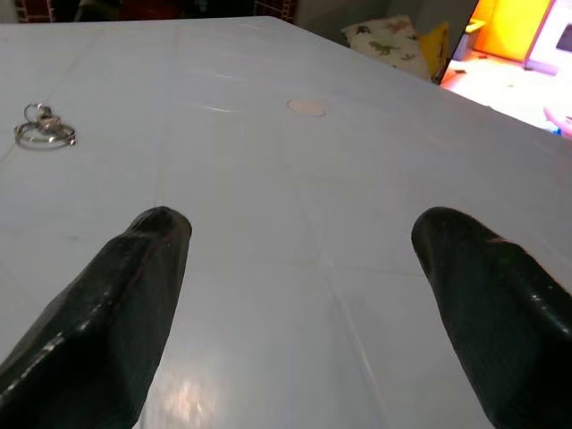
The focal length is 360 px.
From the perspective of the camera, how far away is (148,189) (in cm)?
26.8

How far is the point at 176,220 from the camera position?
0.093 meters

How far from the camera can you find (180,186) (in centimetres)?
27.9

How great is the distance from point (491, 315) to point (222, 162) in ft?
0.900

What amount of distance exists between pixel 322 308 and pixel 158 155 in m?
0.190

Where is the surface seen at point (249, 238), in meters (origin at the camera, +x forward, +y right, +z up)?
(0.249, -0.027, -0.020)

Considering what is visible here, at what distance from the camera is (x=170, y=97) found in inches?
15.75

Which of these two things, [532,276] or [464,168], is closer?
[532,276]

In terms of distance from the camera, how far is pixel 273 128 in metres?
0.394

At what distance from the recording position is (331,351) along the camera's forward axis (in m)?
0.192

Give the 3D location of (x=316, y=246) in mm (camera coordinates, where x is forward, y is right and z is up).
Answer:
(257, 20, -27)

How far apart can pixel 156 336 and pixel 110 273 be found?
0.067 ft

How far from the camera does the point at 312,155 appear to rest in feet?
1.197

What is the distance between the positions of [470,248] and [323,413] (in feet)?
0.408

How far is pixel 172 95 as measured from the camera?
408 mm

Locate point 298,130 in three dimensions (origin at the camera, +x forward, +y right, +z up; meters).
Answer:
(0.401, 0.011, 0.086)

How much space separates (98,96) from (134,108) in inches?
1.66

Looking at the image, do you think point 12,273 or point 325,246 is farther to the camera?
point 325,246

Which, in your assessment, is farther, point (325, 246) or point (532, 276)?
point (325, 246)

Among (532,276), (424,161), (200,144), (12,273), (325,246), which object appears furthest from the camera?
(424,161)

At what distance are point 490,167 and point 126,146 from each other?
1.333 feet

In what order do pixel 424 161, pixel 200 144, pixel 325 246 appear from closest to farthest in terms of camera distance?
pixel 325 246
pixel 200 144
pixel 424 161

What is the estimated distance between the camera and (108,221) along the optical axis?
0.771 ft
